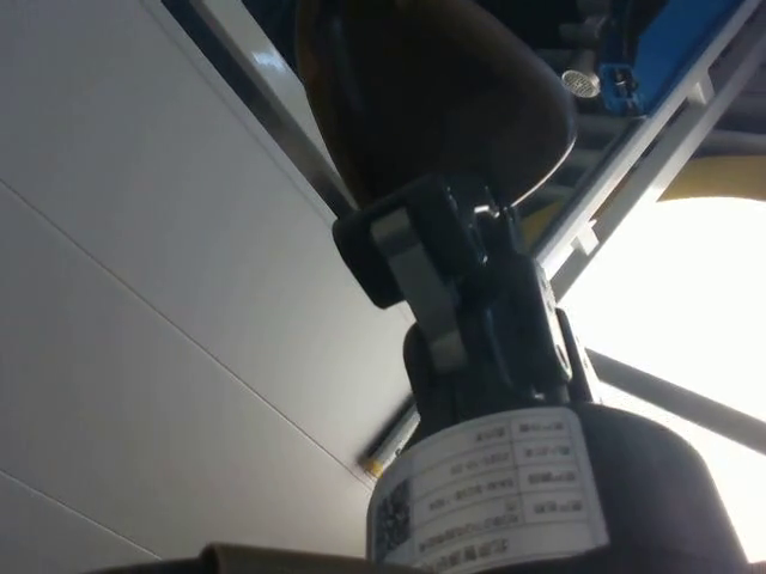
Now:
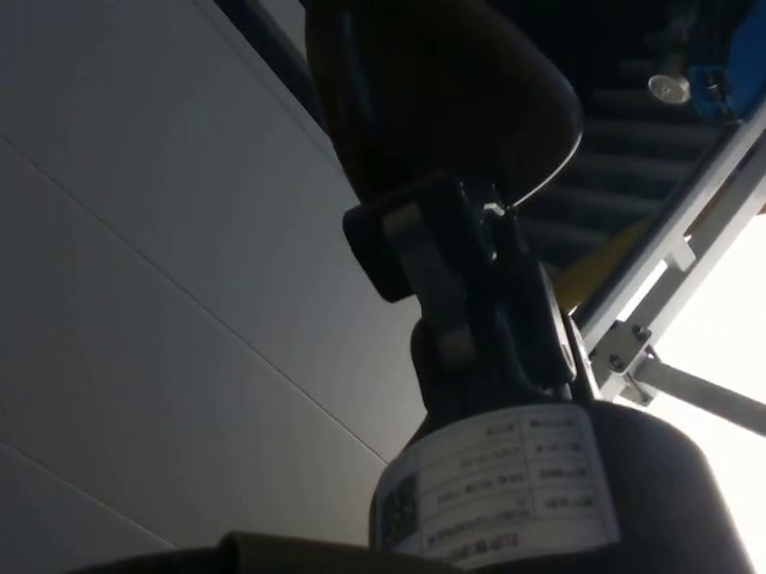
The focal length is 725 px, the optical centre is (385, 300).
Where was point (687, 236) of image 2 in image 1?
[592, 221]
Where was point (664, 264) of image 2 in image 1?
[571, 248]
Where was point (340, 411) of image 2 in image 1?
[268, 387]
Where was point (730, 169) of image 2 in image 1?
[634, 160]
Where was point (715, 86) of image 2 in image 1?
[622, 83]
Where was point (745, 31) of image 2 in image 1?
[651, 31]
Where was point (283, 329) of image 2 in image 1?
[213, 307]
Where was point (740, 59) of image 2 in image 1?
[646, 57]
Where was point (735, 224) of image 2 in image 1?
[636, 212]
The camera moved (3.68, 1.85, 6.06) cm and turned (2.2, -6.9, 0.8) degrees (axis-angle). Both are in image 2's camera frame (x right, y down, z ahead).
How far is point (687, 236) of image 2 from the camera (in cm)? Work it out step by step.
Match in image 1: (592, 221)
Lens distortion: small
Corrected for the turn = (592, 221) rotated by (-2.2, 6.9, -0.8) degrees = (688, 243)
Shift in y = 243 - 236 = 7 px, too small to triangulate
Depth by eye ~ 232.4 cm
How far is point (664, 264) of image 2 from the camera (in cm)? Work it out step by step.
Match in image 1: (571, 248)
Lens distortion: small
Corrected for the turn = (571, 248) rotated by (-2.2, 6.9, -0.8) degrees = (666, 271)
Shift in y = 271 - 264 = 7 px, too small to triangulate
Depth by eye ~ 230.8 cm
